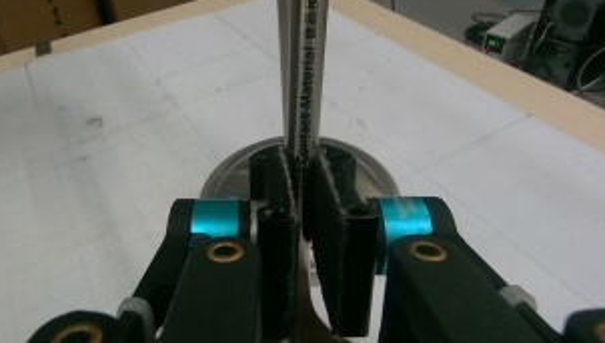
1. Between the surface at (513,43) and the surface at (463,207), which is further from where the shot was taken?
surface at (513,43)
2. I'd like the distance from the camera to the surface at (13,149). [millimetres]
375
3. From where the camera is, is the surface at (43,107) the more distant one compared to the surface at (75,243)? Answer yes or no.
Yes
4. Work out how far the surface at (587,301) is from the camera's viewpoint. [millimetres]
258
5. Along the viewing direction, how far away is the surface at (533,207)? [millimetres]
310
